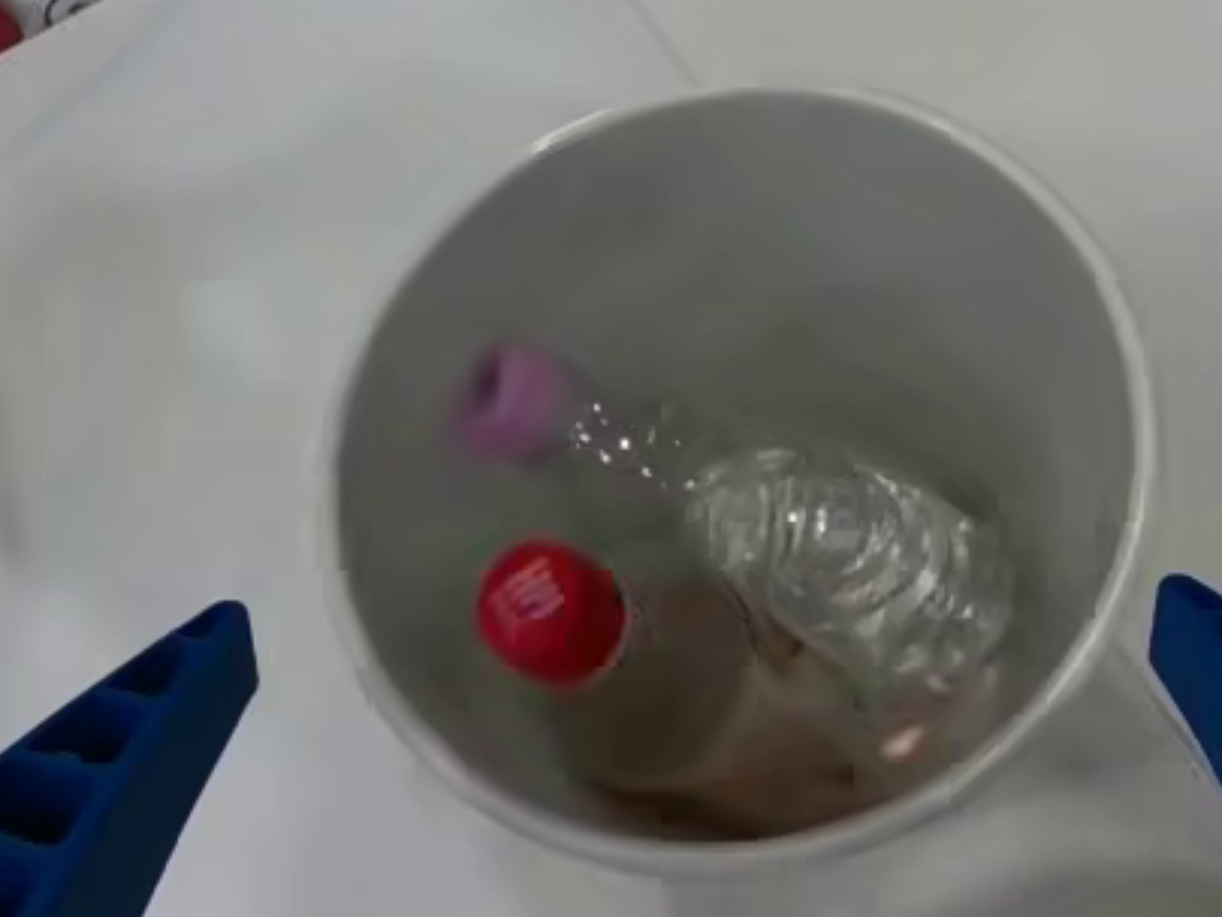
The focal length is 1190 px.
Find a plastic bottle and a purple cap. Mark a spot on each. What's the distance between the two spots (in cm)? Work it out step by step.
Plastic bottle: pixel (891, 586), depth ≈ 38.1 cm
Purple cap: pixel (511, 405), depth ≈ 35.3 cm
Difference across the image ≈ 13.2 cm
Depth difference = 38.1 - 35.3 = 2.8 cm
Total distance = sqrt(difference across the image^2 + depth difference^2) = sqrt(13.2^2 + 2.8^2) = 13.5 cm
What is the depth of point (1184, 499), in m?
0.48
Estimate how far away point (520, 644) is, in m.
0.30
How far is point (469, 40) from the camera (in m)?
0.69
